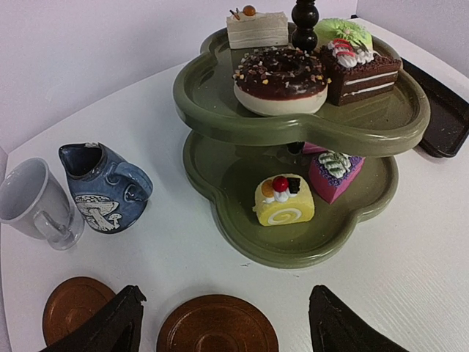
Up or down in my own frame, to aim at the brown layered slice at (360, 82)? up
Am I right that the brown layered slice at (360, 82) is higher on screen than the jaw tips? yes
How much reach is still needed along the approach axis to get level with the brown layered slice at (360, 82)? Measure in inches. 4.4
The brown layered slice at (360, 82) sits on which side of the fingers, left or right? right
